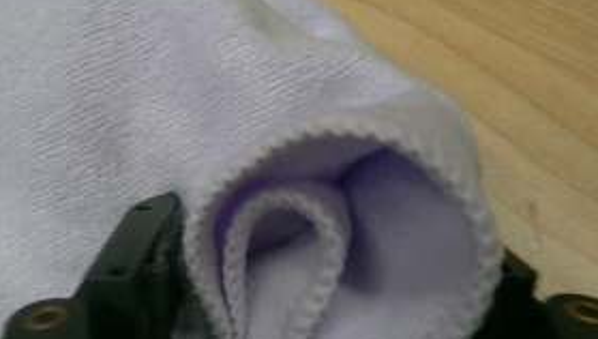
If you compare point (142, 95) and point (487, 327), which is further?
point (142, 95)

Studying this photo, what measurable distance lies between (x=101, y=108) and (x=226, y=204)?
0.131ft

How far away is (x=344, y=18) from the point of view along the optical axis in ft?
0.485

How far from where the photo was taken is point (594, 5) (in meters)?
0.145

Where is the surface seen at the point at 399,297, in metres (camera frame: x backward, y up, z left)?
(-0.080, -0.022, -0.017)

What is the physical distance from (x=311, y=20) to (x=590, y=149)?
0.079m

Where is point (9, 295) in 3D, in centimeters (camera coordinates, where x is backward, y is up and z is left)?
(-8.9, -2.6, 6.0)

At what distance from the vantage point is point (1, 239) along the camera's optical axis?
93 millimetres

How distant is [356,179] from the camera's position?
8.8 centimetres

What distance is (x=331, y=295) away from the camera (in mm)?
84

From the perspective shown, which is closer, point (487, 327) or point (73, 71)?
point (487, 327)

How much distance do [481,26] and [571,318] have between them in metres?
0.101

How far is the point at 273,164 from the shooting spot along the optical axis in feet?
0.257

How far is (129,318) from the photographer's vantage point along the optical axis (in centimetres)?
6.5

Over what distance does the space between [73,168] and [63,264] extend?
0.021m

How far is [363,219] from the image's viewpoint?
0.288 ft

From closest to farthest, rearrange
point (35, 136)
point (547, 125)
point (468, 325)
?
point (468, 325), point (35, 136), point (547, 125)

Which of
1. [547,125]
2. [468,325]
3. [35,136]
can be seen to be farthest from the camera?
[547,125]

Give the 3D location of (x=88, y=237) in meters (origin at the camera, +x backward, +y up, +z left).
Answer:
(-0.094, -0.014, 0.044)

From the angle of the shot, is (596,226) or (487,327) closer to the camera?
(487,327)

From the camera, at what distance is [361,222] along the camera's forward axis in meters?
0.088

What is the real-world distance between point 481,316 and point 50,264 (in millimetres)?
82

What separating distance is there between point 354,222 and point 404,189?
0.040ft
